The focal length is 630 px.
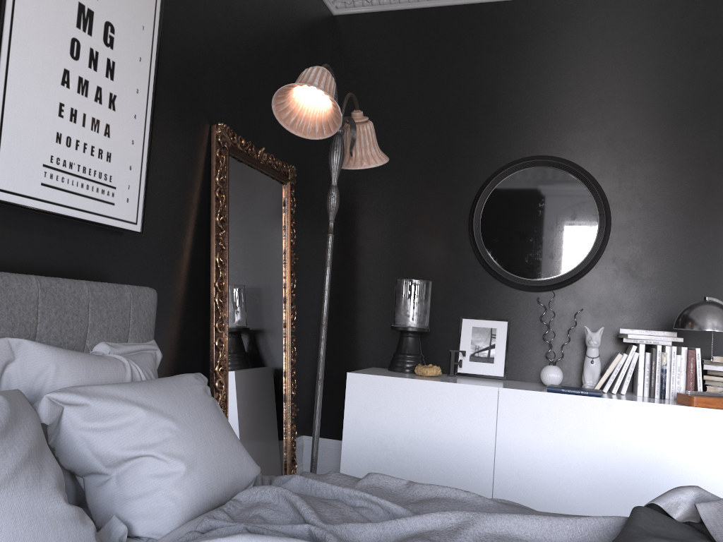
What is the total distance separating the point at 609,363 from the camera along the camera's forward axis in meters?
3.80

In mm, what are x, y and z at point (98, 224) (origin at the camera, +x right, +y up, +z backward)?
(-1019, 230, -2426)

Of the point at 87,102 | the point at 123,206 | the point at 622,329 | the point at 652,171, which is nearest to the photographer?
the point at 87,102

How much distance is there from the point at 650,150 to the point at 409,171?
5.26ft

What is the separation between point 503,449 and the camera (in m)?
3.57

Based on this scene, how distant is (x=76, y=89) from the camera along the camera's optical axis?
229 centimetres

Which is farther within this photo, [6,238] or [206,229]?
[206,229]

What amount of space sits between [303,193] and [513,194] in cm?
146

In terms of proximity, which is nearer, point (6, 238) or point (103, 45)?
point (6, 238)

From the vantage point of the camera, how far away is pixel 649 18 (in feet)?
13.5

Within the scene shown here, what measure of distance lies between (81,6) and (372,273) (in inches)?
106

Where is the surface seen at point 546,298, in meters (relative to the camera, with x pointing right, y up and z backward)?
(1.23, -0.10, -4.18)

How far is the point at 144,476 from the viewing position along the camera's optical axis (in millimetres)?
1728

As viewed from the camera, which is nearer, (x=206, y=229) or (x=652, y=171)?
(x=206, y=229)

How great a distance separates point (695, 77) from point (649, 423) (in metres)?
2.24

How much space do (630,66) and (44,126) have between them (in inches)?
141

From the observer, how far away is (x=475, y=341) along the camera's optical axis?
425 centimetres

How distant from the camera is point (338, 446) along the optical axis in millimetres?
4530

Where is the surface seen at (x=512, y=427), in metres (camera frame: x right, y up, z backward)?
(0.86, -0.82, -3.56)

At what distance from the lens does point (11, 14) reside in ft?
6.60

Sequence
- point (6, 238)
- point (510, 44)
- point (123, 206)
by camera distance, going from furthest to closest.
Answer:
point (510, 44) > point (123, 206) > point (6, 238)

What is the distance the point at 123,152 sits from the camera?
2.55 m

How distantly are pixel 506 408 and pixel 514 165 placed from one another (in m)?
1.67
